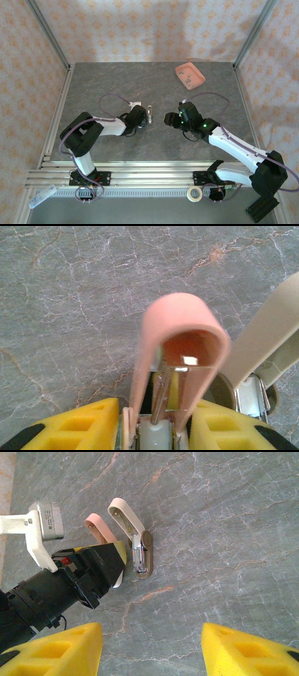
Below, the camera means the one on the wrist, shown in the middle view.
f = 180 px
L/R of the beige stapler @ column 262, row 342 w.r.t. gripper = right
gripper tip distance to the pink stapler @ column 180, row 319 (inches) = 2.6
